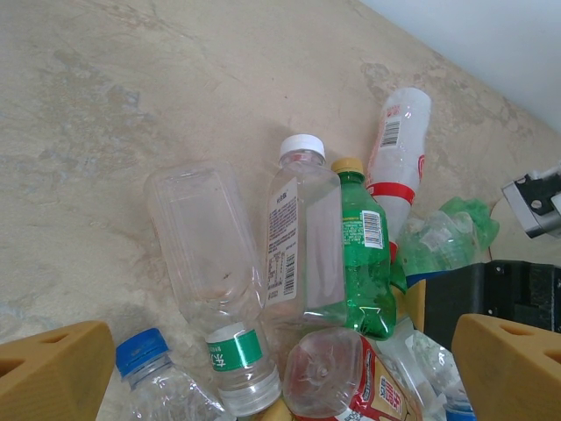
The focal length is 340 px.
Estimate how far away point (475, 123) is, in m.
0.540
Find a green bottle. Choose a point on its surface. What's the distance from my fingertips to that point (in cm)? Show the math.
Where the fingertips would meet: at (279, 333), depth ≈ 9.4 cm
Green bottle: at (364, 254), depth ≈ 26.7 cm
Ahead = object depth − fingertip depth = 26.7 − 9.4 = 17.3 cm
Right of the fingertips ≈ 6.7 cm
Down from the fingertips ≈ 0.2 cm
Total distance = √(ahead² + right² + down²) = √(17.3² + 6.7² + 0.2²) = 18.6 cm
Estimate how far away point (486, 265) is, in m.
0.198
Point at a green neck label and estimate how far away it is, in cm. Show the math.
Location: (235, 351)
Edges: (211, 359), (260, 345)
Size in the image = √((260 − 211)² + (359 − 345)²) = 51 px
Real size ≈ 3.2 cm
Depth = focal length × real size / size in the image = 340 × 3.2 / 51 = 21.3 cm
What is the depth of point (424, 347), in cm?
27.9
